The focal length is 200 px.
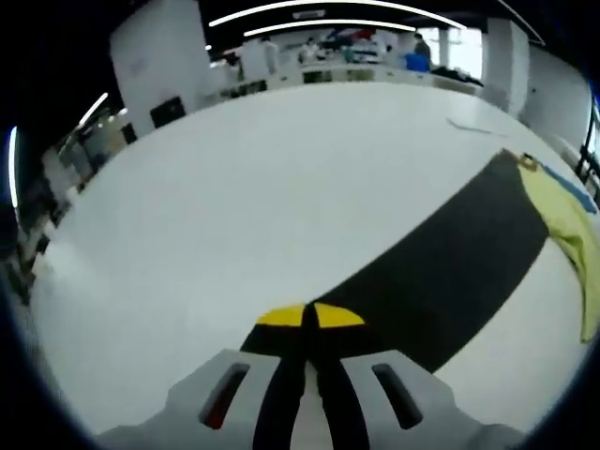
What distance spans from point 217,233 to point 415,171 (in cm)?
23.1

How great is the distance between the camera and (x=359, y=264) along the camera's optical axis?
0.139m

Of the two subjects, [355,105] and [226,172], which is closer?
[226,172]

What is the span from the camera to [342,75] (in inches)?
126.67

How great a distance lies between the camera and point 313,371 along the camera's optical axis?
0.089 m

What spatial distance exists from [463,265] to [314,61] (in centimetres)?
570.9

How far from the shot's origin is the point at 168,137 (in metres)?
0.547

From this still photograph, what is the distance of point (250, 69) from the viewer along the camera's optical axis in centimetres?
160.2

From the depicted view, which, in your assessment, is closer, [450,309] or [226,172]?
[450,309]

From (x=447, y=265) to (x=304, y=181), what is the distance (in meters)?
0.166

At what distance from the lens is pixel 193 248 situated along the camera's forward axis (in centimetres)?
17.0

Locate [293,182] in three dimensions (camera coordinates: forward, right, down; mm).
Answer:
(220, -16, -42)

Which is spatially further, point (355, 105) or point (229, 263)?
point (355, 105)

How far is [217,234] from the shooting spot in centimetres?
17.9

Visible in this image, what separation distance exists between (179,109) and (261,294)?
91.45 inches

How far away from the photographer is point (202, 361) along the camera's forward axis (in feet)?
0.320

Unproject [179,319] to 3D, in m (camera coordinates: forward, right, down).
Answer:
(0.120, -0.103, 0.079)

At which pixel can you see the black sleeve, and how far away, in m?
[450, 262], 0.125 m
